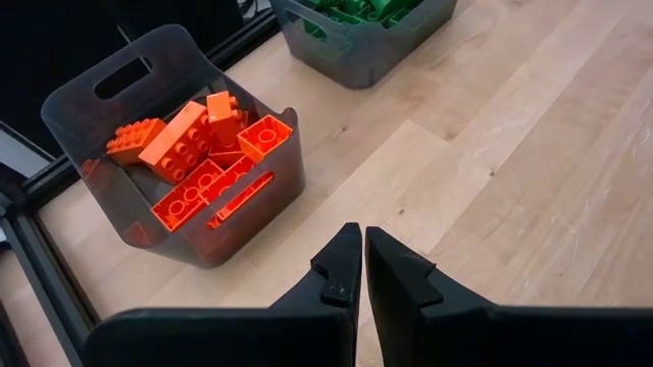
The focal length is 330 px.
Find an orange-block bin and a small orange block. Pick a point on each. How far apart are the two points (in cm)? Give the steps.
Orange-block bin: pixel (173, 154), depth ≈ 26.6 cm
Small orange block: pixel (266, 134), depth ≈ 24.8 cm
Difference across the image ≈ 8.0 cm
Depth difference = 26.6 - 24.8 = 1.8 cm
Straight-line distance = sqrt(difference across the image^2 + depth difference^2) = sqrt(8.0^2 + 1.8^2) = 8.2 cm
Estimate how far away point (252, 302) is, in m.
0.254
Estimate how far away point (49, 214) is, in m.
0.319
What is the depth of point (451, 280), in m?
0.068
